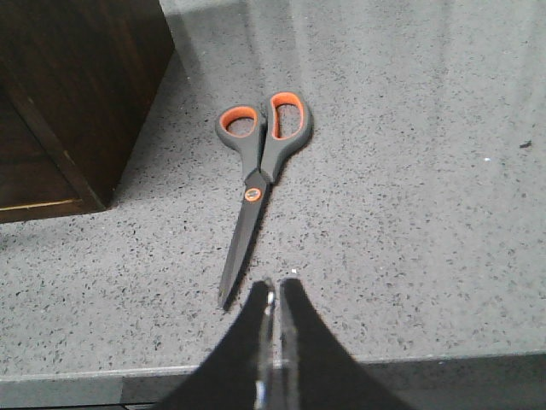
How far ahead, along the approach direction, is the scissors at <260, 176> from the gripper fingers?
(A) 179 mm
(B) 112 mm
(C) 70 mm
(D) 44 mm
A
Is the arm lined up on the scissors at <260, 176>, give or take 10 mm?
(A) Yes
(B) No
B
